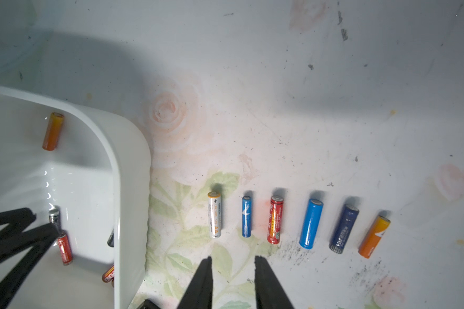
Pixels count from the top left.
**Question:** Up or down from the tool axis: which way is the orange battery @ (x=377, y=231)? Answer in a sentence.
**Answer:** In the gripper frame, the vertical direction toward the orange battery @ (x=377, y=231) is down.

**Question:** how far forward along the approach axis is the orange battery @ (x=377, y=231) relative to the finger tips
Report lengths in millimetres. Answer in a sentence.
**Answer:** Along the tool axis, the orange battery @ (x=377, y=231) sits beyond the tool tip by 68 mm.

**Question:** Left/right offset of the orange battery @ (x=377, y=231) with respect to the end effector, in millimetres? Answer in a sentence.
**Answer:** Compared with the fingertips, the orange battery @ (x=377, y=231) sits off to the side by 147 mm to the right.

